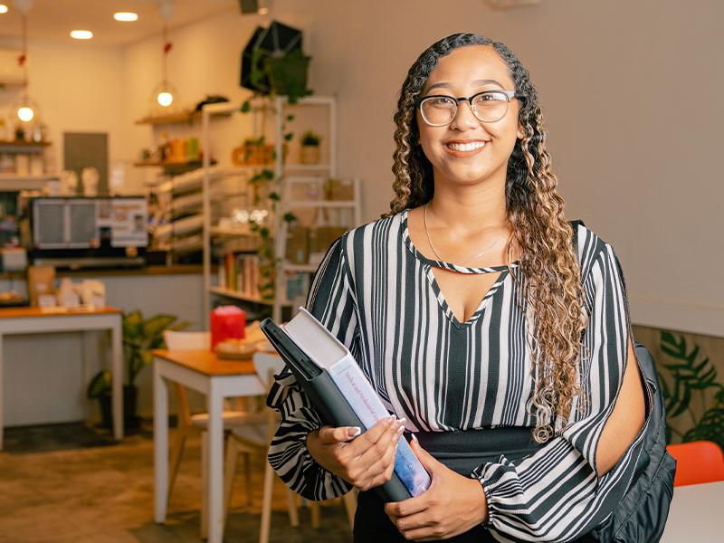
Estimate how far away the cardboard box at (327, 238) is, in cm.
539.5
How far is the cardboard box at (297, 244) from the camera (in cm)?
543.8
